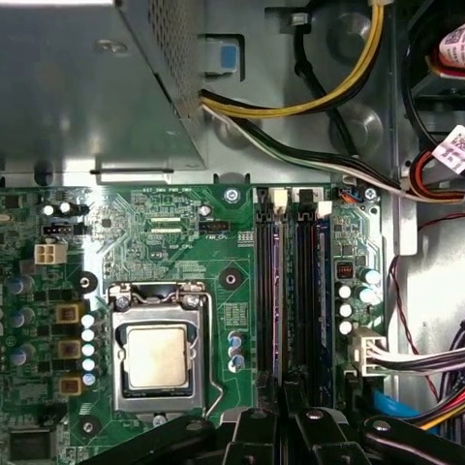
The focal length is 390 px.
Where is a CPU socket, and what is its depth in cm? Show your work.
Pixel: (157, 356)
Edge pixels: (158, 283), (158, 412)
Span in pixels = 412 - 283 = 129 px
True span: about 6.6 cm
Distance = focal length * true span / span in pixels = 390 * 6.6 / 129 = 20.0 cm
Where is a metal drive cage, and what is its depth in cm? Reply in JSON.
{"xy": [64, 87], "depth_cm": 9.1}
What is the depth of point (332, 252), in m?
0.181
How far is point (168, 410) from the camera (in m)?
0.195
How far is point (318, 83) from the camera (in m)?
0.210
